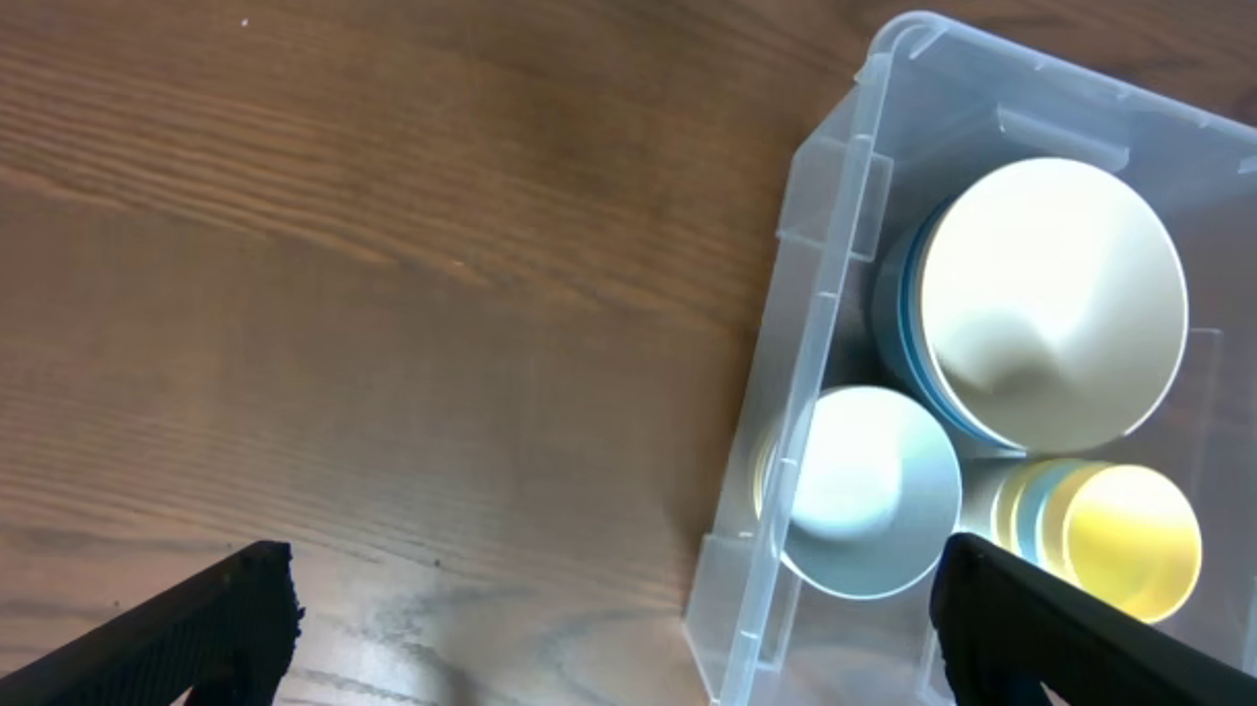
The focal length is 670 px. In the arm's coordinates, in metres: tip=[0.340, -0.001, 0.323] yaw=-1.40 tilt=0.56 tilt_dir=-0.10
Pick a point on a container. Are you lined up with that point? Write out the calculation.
Container: pixel (960, 106)
Where the gripper would land: (509, 430)
Offset right in the picture ≈ 0.257 m
Offset up in the picture ≈ 0.194 m
Picture right, in the arm's axes = (cos(yaw), sin(yaw)) = (cos(-1.40), sin(-1.40)) = (0.170, -0.985)
Picture up, in the arm's axes = (-sin(yaw), cos(yaw)) = (0.985, 0.170)
Move = offset right × picture right + offset up × picture up = 0.257 × (0.170, -0.985) + 0.194 × (0.985, 0.170) = (0.235, -0.220) m
Target = tip + move = (0.340, -0.001) + (0.235, -0.220) = (0.575, -0.221) m
Distance to move = √(0.235² + (-0.220)²) = 0.322 m
Lined up (within 0.02 m)? 0.322 ≥ 0.02, so no
